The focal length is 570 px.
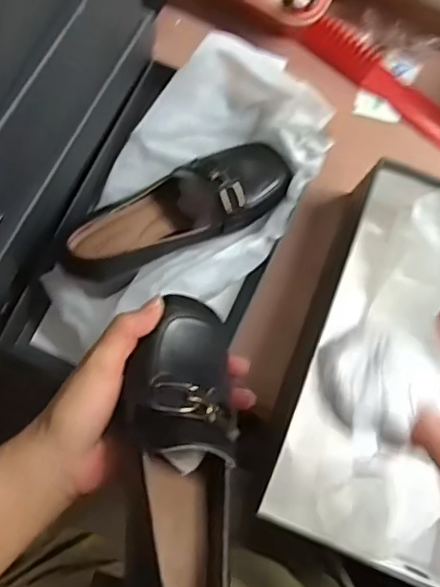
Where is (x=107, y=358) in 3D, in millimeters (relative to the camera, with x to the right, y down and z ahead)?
(-69, 39, 348)

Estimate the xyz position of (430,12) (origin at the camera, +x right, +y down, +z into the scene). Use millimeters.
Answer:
(202, -272, 546)

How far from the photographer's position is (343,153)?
1.835ft

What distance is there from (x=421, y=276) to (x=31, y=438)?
0.336 meters

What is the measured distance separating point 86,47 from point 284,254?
0.837ft

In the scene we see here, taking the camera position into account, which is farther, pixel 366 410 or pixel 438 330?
pixel 438 330

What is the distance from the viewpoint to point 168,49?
0.551 meters

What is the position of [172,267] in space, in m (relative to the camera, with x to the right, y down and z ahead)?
(-0.040, -0.022, 0.464)

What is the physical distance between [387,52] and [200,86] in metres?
0.207

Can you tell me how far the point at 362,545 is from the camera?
415 mm

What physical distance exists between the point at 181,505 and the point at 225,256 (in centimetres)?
19.4

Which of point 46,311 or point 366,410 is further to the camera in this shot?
point 46,311

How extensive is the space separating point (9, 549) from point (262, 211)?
1.078 feet

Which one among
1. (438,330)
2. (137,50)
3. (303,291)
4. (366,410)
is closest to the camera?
(366,410)

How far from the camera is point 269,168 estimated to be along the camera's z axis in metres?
0.514

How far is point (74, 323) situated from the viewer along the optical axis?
48.2cm

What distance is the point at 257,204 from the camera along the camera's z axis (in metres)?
0.506

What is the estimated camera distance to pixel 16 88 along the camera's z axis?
35.3 centimetres

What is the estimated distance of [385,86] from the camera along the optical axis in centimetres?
56.5

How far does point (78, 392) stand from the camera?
34.3 cm

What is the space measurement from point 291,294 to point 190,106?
0.198 m

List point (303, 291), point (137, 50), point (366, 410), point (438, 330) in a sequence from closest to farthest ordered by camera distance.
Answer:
point (366, 410) < point (438, 330) < point (137, 50) < point (303, 291)
